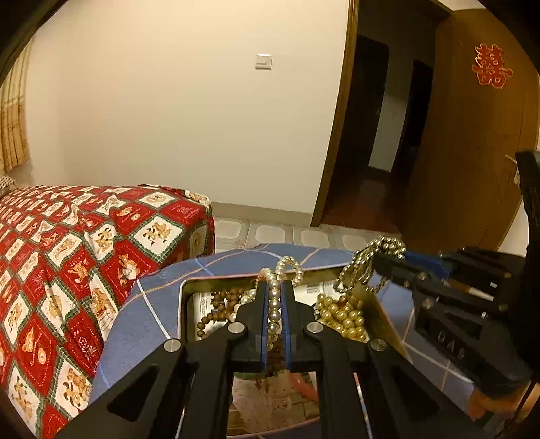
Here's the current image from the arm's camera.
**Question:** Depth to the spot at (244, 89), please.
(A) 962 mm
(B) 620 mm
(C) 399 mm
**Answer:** A

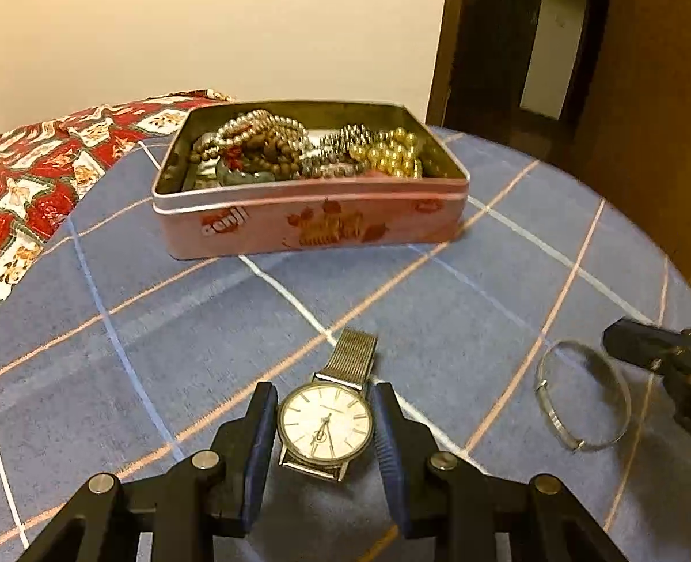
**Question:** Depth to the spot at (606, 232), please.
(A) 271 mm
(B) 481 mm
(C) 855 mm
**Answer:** A

